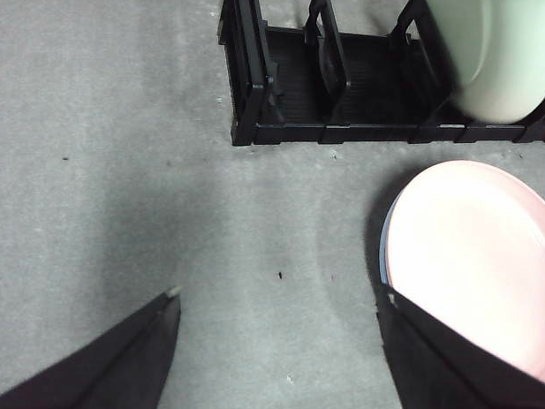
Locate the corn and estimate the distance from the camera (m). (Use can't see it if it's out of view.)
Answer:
can't see it
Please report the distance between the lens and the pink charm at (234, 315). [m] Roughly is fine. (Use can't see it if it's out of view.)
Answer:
can't see it
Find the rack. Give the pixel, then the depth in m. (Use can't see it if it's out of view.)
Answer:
(282, 105), 0.36 m
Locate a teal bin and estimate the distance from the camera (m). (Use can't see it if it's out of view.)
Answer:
can't see it
